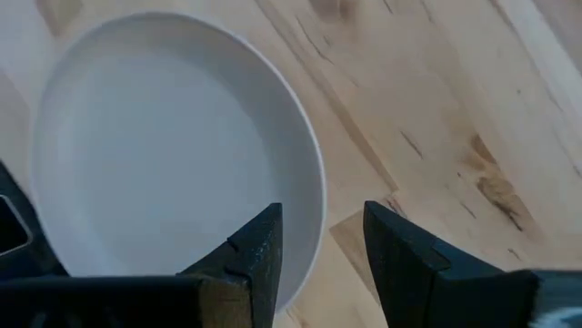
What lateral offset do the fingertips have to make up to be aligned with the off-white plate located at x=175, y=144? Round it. 3 inches to the left
